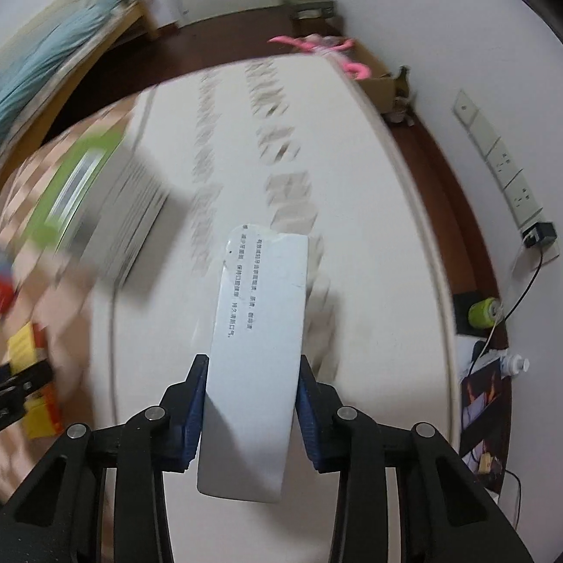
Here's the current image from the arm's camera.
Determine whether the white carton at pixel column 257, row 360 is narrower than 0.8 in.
no
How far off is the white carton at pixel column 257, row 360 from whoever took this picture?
Approximately 0.088 m.
